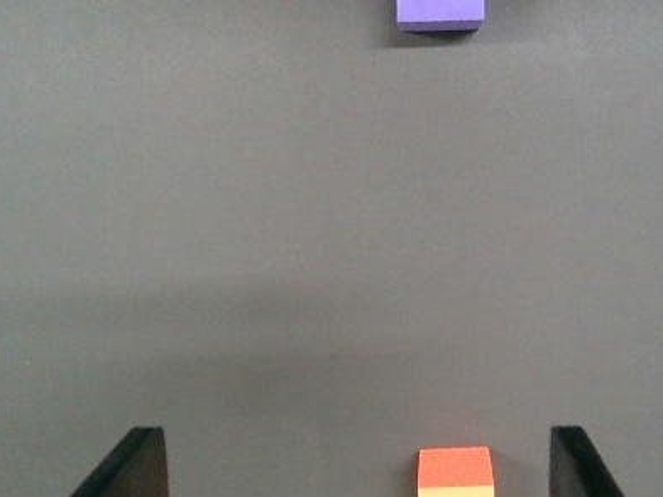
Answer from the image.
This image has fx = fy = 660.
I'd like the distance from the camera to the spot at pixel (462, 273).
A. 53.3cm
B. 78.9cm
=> A.
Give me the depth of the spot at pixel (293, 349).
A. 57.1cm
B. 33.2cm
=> A.
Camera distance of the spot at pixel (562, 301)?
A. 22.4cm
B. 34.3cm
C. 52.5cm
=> C.
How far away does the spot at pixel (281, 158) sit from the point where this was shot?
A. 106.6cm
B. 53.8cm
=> B.
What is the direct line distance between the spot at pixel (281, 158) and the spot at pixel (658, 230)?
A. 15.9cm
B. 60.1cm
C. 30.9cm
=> C.
